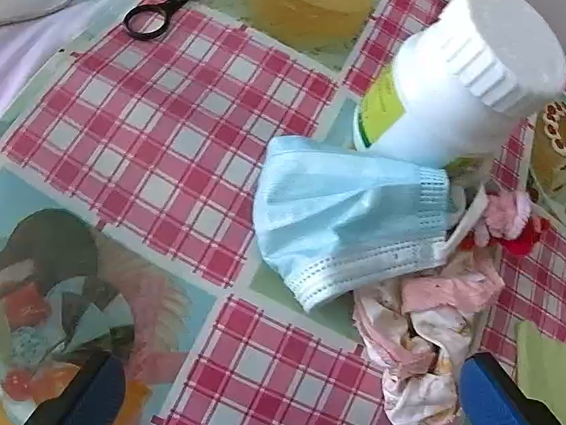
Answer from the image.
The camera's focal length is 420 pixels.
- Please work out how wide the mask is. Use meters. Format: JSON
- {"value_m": 0.054}
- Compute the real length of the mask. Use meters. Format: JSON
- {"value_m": 0.084}
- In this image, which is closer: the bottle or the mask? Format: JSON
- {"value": "bottle"}
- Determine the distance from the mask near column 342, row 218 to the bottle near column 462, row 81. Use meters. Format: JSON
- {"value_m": 0.069}
